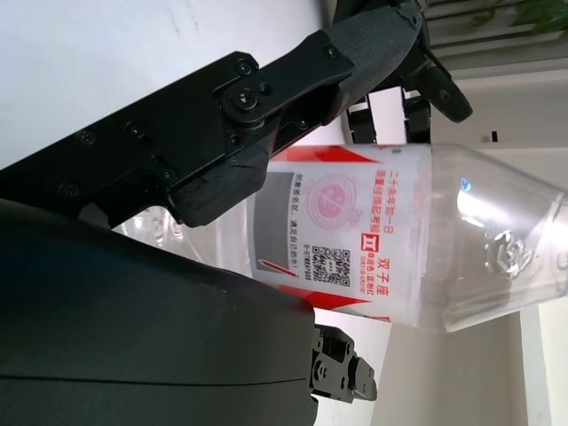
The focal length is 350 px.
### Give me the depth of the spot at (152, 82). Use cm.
14.1 centimeters or so.

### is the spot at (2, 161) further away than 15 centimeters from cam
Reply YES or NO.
NO

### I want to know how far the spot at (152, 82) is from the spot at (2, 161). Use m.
~0.063 meters

